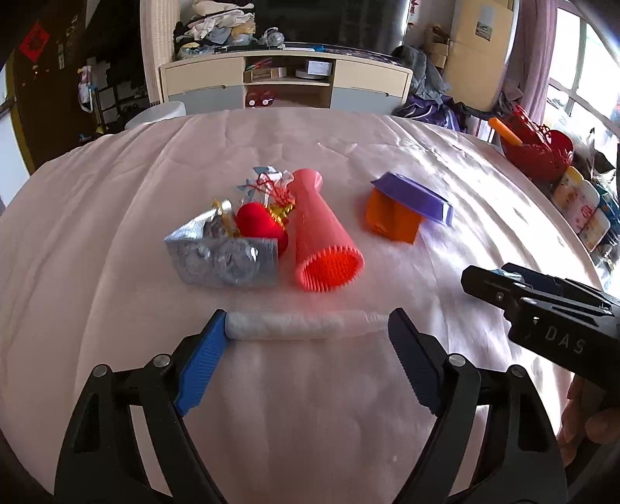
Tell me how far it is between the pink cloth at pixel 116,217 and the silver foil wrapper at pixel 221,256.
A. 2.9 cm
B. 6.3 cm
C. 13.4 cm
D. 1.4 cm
C
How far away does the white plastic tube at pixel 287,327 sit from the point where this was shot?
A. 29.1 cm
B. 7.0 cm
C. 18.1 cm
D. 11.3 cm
D
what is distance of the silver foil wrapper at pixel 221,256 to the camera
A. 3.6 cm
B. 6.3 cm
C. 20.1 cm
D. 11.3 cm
D
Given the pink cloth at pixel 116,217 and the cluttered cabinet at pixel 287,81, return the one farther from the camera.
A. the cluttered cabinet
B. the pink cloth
A
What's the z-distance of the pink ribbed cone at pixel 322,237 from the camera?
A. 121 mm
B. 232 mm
A
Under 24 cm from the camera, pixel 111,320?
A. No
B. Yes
B
